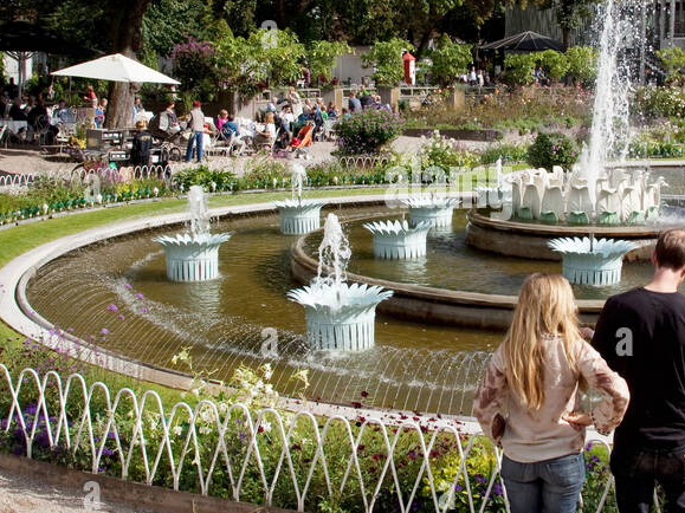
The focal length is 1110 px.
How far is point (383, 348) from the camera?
1119cm

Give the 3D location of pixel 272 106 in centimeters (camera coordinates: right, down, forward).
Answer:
(-207, -451, 3371)

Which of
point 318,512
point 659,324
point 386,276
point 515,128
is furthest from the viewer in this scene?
point 515,128

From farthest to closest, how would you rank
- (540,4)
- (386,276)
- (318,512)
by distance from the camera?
(540,4) > (386,276) > (318,512)

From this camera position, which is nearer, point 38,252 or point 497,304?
point 497,304

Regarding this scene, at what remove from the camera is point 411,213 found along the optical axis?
55.8ft

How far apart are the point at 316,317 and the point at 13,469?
3987 mm

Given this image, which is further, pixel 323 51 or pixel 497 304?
pixel 323 51

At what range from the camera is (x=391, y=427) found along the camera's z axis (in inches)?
270

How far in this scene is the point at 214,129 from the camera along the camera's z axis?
3010 centimetres

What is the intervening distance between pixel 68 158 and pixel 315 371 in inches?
711

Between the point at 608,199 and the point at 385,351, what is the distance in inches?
198

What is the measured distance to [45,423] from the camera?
7.67 metres

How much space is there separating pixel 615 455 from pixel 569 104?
33.7 m

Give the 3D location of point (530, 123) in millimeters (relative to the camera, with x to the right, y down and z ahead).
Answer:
(5872, -4155, 34177)

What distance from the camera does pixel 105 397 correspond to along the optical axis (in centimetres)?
784

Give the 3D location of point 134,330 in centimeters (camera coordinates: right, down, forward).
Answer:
(-218, 78, 1202)

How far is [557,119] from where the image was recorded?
34.7 meters

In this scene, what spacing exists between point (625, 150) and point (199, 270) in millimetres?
16247

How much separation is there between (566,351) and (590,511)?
1.82 metres

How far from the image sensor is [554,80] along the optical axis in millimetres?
44338

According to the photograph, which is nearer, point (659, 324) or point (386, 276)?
point (659, 324)

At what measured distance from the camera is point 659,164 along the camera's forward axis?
29.2 metres
